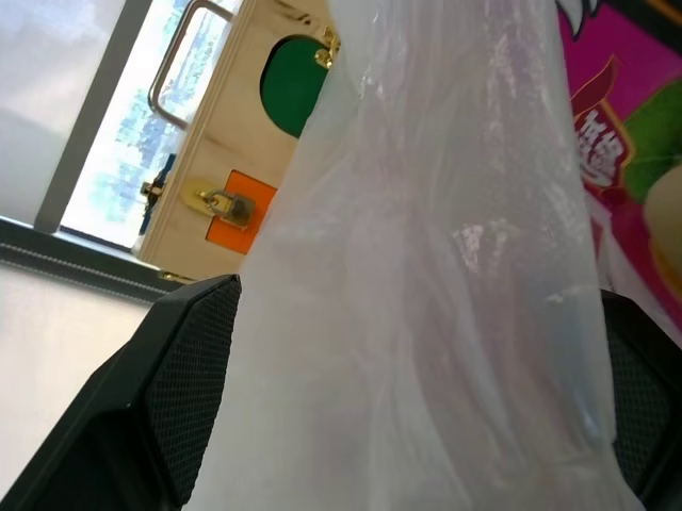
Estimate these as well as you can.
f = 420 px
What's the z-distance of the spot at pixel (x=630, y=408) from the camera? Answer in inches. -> Roughly 2.8 in.
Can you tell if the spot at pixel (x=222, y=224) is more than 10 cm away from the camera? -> Yes.
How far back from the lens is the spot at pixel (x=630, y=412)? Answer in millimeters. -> Roughly 70 mm.
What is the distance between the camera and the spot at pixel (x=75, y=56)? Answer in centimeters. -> Roughly 60.5 cm.
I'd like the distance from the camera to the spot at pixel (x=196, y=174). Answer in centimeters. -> Roughly 26.8 cm.
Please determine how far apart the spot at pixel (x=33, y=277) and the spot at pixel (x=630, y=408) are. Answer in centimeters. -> Roughly 67.1 cm.
